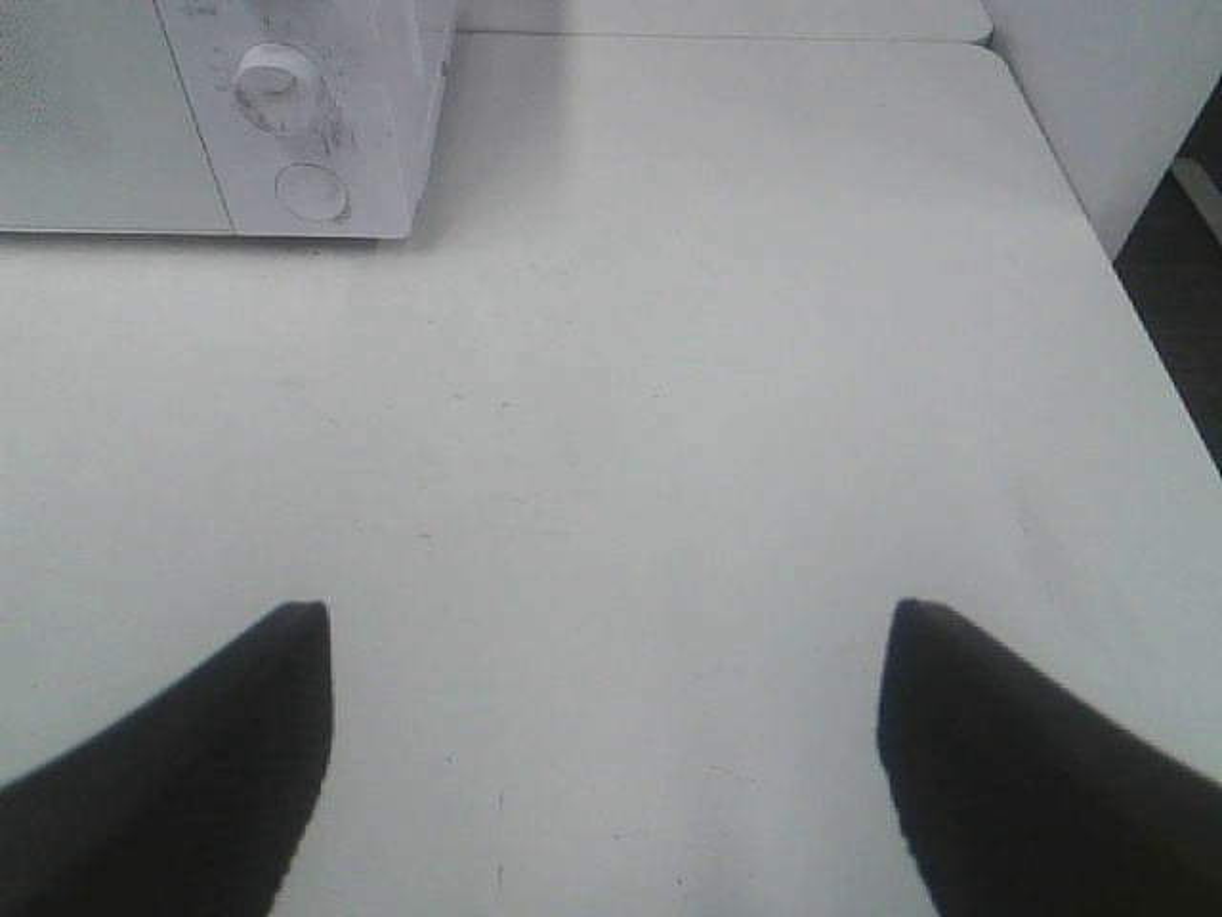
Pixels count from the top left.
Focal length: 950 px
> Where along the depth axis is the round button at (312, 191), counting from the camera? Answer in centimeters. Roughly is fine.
I'd estimate 49 centimeters.
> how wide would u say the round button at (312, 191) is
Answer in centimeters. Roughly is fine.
About 3 centimeters across.
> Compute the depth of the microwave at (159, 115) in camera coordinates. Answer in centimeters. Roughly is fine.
Roughly 45 centimeters from the viewpoint.
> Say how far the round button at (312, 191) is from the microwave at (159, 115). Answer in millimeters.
Roughly 75 millimeters in a straight line.
